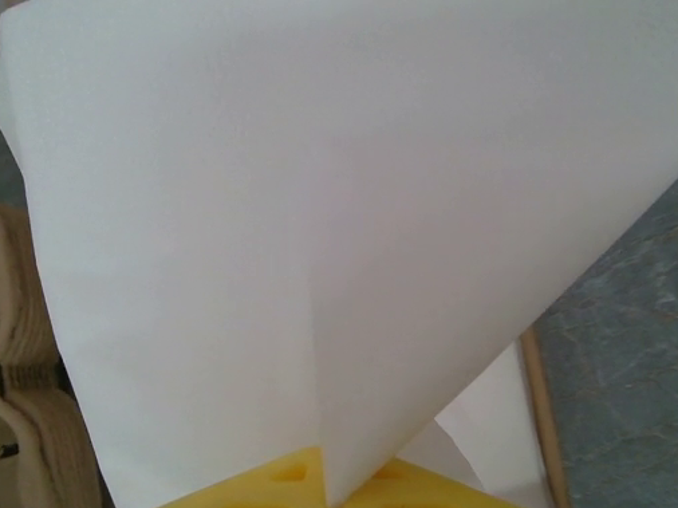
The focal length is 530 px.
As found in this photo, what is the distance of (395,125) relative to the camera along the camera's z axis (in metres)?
0.103

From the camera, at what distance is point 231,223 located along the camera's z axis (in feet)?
0.361

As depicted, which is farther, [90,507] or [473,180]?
[90,507]

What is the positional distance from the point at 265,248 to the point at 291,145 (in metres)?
0.022

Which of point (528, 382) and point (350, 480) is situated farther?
point (528, 382)

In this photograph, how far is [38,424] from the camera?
0.244 metres

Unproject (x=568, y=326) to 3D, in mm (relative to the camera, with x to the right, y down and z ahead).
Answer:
(129, 41, 291)

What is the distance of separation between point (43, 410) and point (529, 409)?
0.787 ft

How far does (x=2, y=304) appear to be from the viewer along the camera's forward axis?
0.255 meters

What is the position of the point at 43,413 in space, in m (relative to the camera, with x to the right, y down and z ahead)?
(-0.144, 0.078, 0.250)

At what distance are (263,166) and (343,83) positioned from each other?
2.3cm

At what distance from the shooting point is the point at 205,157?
112 mm

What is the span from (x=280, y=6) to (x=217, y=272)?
2.19 inches

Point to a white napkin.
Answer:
(345,223)

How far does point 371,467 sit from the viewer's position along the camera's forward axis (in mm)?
77

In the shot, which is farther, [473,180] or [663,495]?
[663,495]

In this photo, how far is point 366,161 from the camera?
0.103 m

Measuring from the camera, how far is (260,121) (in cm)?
11.0
